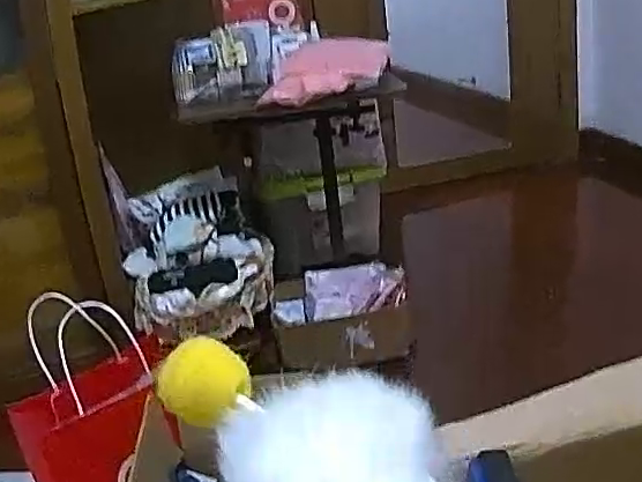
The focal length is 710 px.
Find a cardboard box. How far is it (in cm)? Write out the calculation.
Location: (379, 335)
Endpoints: (274, 325), (411, 325)
Span in the image = 411 - 274 = 137 px
Real span ~ 24.1 cm
Distance from the camera = focal length * real span / span in the image = 710 * 24.1 / 137 = 124.9 cm
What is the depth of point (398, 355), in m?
1.269
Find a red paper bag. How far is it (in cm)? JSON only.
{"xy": [77, 430], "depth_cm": 73.2}
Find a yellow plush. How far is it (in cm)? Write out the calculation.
Location: (206, 377)
Endpoints: (171, 412), (233, 350)
Span in the image = sqrt((233 - 171)**2 + (412 - 350)**2) = 88 px
Real span ~ 1.6 cm
Distance from the camera = focal length * real span / span in the image = 710 * 1.6 / 88 = 12.9 cm
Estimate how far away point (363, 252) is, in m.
1.661
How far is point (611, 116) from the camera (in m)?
2.128
